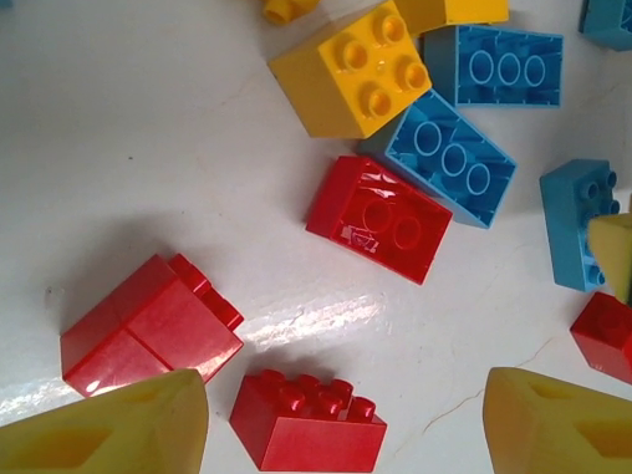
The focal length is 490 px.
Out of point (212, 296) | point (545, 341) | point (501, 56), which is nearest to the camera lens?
point (212, 296)

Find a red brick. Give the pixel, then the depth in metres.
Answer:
(309, 422), 0.167 metres

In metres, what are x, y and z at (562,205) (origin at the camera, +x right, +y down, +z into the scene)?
(0.125, -0.016, 0.242)

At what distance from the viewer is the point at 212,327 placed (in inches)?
5.72

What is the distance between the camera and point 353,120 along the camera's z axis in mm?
149

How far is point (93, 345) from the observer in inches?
5.30

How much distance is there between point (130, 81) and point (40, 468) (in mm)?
119

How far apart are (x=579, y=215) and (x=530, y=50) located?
86mm

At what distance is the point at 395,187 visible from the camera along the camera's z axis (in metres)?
0.178

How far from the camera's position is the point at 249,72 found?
16.8 centimetres

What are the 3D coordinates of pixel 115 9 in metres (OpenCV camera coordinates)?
(-0.061, -0.069, 0.146)

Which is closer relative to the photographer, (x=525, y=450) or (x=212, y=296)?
(x=525, y=450)

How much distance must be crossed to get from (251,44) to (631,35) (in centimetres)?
19.1

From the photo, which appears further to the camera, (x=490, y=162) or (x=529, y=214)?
(x=529, y=214)

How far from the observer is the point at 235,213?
0.175m

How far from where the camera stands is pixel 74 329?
0.505 ft

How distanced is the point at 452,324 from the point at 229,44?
160 mm

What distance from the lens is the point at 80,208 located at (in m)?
0.152
